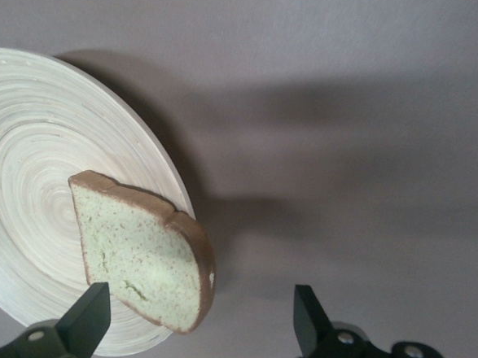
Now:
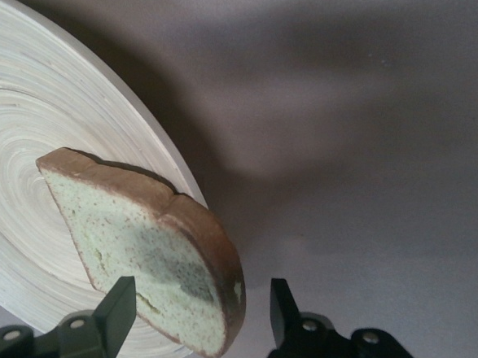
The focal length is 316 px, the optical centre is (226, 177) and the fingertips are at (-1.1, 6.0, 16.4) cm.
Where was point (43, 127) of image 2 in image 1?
[76, 154]
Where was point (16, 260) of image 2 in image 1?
[16, 260]
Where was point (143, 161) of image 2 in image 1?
[154, 187]
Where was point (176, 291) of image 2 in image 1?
[166, 280]
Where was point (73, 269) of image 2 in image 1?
[68, 270]
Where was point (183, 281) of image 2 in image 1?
[174, 271]
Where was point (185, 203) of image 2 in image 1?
[183, 217]
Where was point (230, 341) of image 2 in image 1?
[202, 316]
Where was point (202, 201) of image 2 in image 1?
[193, 217]
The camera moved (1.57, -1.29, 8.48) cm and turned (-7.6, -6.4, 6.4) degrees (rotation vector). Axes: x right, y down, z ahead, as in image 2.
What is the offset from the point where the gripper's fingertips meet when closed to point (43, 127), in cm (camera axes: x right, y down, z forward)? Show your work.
Same point in image 1: (76, 154)
Lens distortion: small
Corrected for the turn = (76, 154) rotated by (7.6, 6.4, -6.4) degrees = (112, 128)
Disparity in x = 112 − 43 = 69 px
Pixels from centre = 112 − 226 = -114 px
Depth = (focal length × move right − pixels from centre × move ahead) ÷ disparity = (316 × 1.57 − (-114) × 8.48) ÷ 69 = (496.12 − (-966.72)) ÷ 69 = 1462.84 ÷ 69 = 21.2 cm
Right of the camera = (x − centre x) × depth ÷ focal length = (43 − 226) × 21.2 ÷ 316 = -12.3 cm
Down from the camera = (y − centre y) × depth ÷ focal length = (127 − 177) × 21.2 ÷ 316 = -3.4 cm
From the fingertips = (right, down, depth) − fingertips = (-12.3, -3.4, 21.2) − (-1.1, 6.0, 16.4) = (-11.2, -9.4, 4.8) cm
Is that point where the fingertips would close? no
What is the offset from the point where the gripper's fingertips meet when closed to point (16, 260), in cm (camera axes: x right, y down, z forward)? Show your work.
Same point in image 1: (16, 260)
Lens distortion: small
Corrected for the turn = (16, 260) rotated by (7.6, 6.4, -6.4) degrees = (76, 232)
Disparity in x = 76 − 16 = 60 px
Pixels from centre = 76 − 226 = -150 px
Depth = (focal length × move right − pixels from centre × move ahead) ÷ disparity = (316 × 1.57 − (-150) × 8.48) ÷ 60 = (496.12 − (-1272)) ÷ 60 = 1768.12 ÷ 60 = 29.5 cm
Right of the camera ≈ -19.8 cm
Down from the camera ≈ 7.8 cm
From the fingertips = (right, down, depth) − fingertips = (-19.8, 7.8, 29.5) − (-1.1, 6.0, 16.4) = (-18.7, 1.8, 13.1) cm
Is that point where the fingertips would close? no
